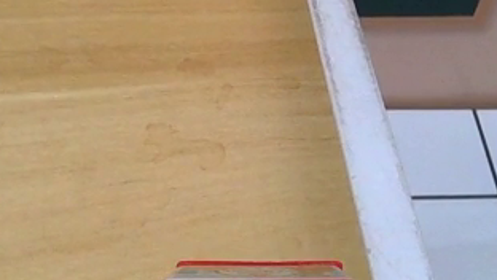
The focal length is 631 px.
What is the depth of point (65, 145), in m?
0.166
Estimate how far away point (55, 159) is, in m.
0.163
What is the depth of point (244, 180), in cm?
16.1
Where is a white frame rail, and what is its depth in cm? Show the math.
Position in the image: (356, 132)
Edge pixels: (337, 124), (386, 111)
Size in the image = √((386 - 337)² + (124 - 111)²) = 51 px
True size ≈ 1.2 cm
Depth = focal length · true size / size in the image = 631 · 1.2 / 51 = 14.8 cm
